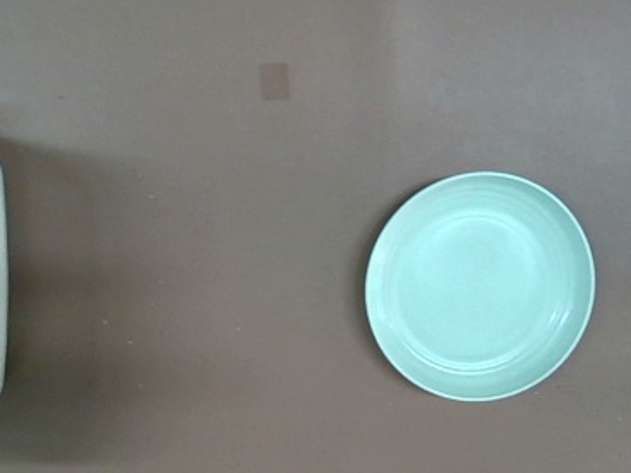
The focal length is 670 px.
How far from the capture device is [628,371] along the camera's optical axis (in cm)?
60.2

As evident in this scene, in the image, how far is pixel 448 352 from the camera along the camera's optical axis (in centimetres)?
58.1

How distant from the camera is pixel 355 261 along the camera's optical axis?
1.903 feet

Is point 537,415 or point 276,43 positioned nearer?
point 276,43

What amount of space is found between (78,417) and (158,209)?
0.198 metres

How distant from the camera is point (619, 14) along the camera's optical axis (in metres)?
0.571

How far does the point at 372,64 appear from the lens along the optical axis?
0.564 metres

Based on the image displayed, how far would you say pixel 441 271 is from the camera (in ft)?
1.889

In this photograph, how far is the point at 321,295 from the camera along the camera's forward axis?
1.907 feet

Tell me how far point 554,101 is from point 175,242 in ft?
1.142

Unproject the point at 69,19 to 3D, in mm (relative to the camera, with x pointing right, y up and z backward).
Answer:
(-201, 177, -549)

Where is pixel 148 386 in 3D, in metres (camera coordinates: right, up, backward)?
(-0.147, -0.132, -0.581)

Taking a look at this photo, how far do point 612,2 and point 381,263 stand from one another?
0.298 meters

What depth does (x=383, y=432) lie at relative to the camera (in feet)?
1.954

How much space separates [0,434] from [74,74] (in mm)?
319

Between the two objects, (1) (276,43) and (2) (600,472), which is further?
(2) (600,472)

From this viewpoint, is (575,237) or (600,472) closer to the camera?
(575,237)

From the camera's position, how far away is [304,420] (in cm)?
59.1

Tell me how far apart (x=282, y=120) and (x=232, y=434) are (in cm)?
28.0

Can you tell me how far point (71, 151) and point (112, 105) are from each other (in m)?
0.052

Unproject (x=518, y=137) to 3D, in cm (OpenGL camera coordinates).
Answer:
(17.6, 8.5, -57.7)
